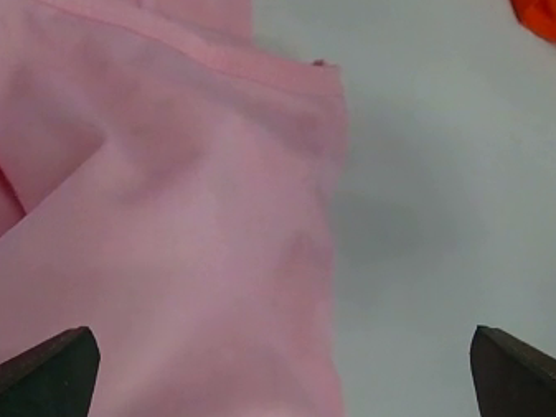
what's the forward distance to the pink cloth at (84, 152) from the fingertips along the approach axis
A) 13 cm
B) 8 cm
C) 20 cm
B) 8 cm
Looking at the image, how far left or right of the fingertips is the pink cloth at (84, 152)?
A) left by 6 cm
B) right by 6 cm
A) left by 6 cm
